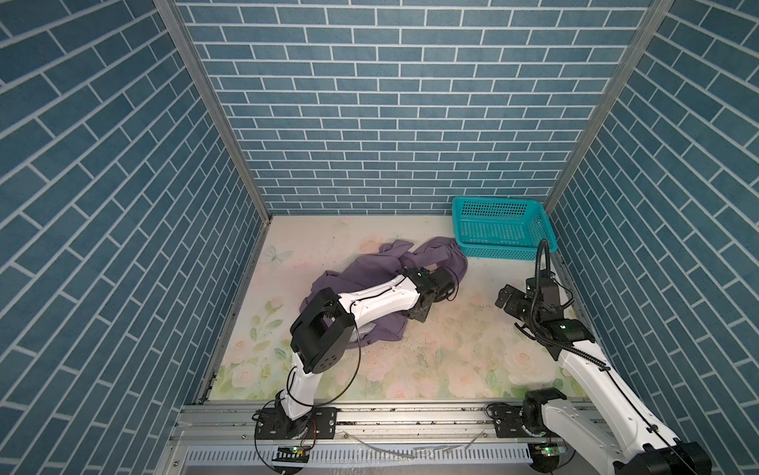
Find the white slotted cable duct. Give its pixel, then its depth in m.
(194, 455), 0.713 m
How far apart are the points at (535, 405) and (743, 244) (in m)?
0.517
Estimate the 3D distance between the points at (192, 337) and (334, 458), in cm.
50.5
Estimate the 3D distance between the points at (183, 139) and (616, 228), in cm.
126.0
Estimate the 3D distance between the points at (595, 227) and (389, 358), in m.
0.789
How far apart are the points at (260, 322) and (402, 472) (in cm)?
58.5
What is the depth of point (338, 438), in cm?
73.6
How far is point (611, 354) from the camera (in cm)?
89.8
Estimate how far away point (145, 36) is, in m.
0.666
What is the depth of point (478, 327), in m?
0.927
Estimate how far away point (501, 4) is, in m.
0.717
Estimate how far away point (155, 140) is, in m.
0.686
